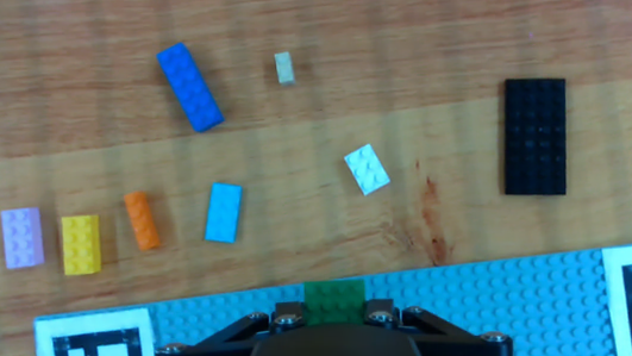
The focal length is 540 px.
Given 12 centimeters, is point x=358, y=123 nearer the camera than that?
no
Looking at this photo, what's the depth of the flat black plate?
Relative to the camera, the flat black plate sits at a depth of 28.1 centimeters.
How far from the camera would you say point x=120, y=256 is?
Looking through the camera, point x=120, y=256 is about 30.0 centimeters away.
